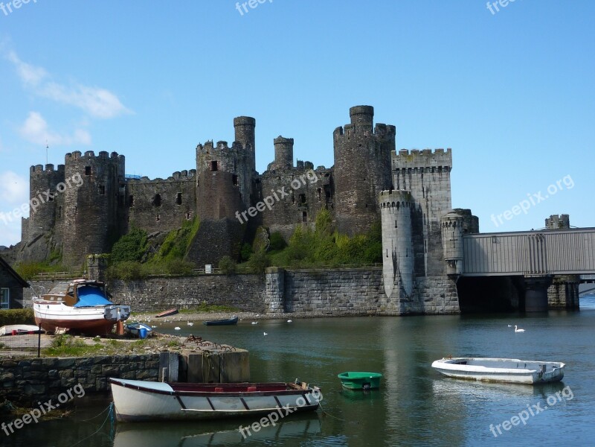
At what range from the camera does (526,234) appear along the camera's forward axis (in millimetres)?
56781

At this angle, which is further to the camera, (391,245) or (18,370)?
(391,245)

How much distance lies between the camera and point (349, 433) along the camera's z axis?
61.4 feet

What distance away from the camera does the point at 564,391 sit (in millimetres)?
23734

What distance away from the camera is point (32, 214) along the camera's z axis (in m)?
72.2

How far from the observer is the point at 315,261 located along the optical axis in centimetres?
6131

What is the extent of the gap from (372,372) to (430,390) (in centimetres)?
362

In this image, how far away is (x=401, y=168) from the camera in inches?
2271

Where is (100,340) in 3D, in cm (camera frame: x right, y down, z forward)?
(-624, 368, 2334)

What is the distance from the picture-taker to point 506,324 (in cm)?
4856

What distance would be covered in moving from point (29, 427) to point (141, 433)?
9.58ft

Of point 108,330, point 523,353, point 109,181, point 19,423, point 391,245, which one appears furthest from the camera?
point 109,181

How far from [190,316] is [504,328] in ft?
79.0

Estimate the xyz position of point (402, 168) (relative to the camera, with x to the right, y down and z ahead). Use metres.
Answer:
(8.22, -4.27, 57.66)

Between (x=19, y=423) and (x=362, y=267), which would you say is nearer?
(x=19, y=423)

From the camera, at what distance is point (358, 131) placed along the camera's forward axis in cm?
6219

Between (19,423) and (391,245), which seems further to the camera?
(391,245)

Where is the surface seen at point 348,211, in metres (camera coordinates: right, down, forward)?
(4.29, -0.97, 62.25)

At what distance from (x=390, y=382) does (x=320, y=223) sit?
4029 cm

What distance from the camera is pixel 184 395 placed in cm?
1922

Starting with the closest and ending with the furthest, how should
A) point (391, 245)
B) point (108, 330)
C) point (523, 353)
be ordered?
point (108, 330) < point (523, 353) < point (391, 245)

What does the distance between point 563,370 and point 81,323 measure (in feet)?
56.2

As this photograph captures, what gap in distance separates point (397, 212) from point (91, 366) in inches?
1526
